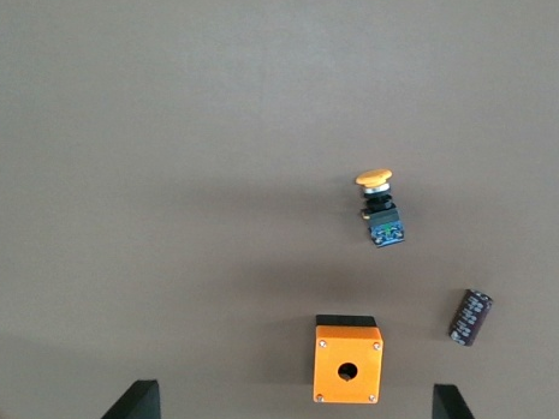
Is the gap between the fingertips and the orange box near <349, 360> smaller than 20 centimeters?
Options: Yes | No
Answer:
No
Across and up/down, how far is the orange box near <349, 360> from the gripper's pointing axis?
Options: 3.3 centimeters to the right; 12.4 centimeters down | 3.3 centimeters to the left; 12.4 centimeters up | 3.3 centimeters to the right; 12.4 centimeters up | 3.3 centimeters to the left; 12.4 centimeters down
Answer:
3.3 centimeters to the right; 12.4 centimeters down
